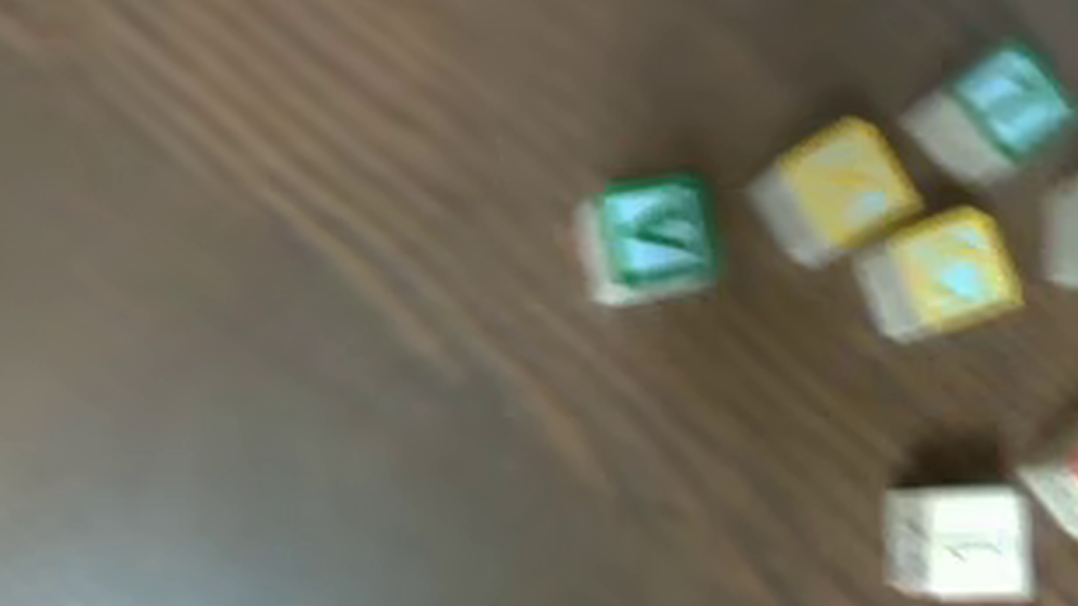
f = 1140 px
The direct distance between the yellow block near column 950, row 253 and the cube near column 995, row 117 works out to 5 centimeters.
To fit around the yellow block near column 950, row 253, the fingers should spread 3 centimeters.
